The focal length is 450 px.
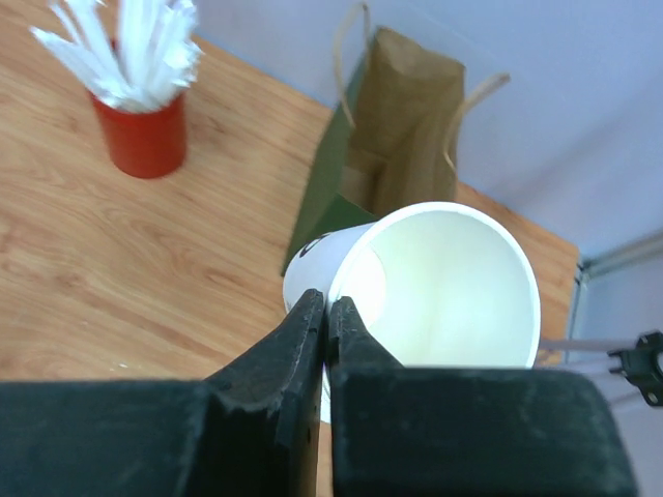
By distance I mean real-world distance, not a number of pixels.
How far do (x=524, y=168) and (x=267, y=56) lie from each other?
44.7 cm

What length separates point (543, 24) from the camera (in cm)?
50.1

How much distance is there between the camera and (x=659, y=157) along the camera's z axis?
58.3 cm

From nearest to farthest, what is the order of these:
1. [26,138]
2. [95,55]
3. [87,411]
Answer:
1. [87,411]
2. [95,55]
3. [26,138]

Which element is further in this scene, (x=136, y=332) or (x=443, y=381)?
(x=136, y=332)

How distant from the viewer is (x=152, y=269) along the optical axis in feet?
1.926

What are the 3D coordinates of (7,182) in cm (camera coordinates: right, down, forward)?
(-41.3, -8.4, 57.5)

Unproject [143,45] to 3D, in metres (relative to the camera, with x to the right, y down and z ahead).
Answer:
(-0.202, -0.219, 0.481)

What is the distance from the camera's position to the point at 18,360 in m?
0.514

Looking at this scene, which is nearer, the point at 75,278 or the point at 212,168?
the point at 75,278

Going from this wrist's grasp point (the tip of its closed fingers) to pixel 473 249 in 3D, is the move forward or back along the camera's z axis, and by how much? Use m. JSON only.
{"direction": "forward", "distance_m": 0.022}

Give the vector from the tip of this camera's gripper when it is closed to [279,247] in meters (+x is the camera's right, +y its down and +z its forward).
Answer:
(-0.074, -0.018, 0.494)

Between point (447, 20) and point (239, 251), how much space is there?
40.4 cm

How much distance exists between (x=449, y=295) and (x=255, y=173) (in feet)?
1.728

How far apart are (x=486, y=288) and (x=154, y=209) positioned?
537 millimetres

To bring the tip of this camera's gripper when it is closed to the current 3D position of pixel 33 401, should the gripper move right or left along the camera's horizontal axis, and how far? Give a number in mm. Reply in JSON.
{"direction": "left", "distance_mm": 21}

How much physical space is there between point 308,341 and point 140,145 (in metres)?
0.524

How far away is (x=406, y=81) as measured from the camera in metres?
0.518

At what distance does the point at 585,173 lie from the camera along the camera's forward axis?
65.5 cm

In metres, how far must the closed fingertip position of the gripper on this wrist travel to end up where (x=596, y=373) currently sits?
0.345

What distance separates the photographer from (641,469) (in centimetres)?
54.1

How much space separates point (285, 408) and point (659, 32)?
23.30 inches

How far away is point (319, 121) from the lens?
0.737 m

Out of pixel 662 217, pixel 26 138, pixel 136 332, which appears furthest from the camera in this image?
pixel 662 217

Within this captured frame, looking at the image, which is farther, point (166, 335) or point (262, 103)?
point (262, 103)

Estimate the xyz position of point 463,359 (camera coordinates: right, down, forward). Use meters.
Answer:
(0.054, 0.046, 0.181)

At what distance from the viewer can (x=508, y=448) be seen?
0.031 metres
